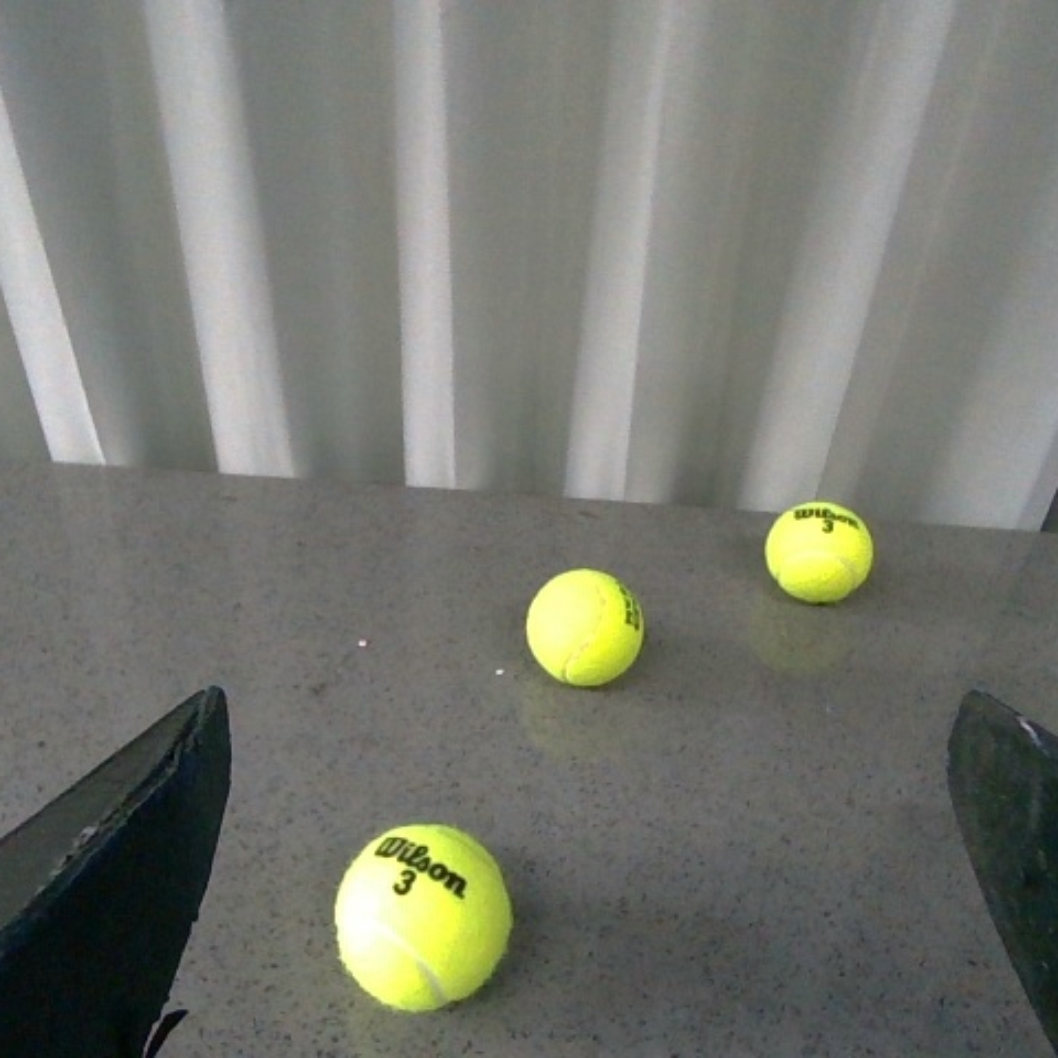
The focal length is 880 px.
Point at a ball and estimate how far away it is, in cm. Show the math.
Position in the image: (422, 898)
Edges: (336, 918), (512, 918)
Span in the image = 512 - 336 = 176 px
True span ≈ 6.7 cm
Distance from the camera = focal length * true span / span in the image = 880 * 6.7 / 176 = 33.5 cm
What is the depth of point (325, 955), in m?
0.365
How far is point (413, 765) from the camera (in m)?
0.459
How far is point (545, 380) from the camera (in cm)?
68.2
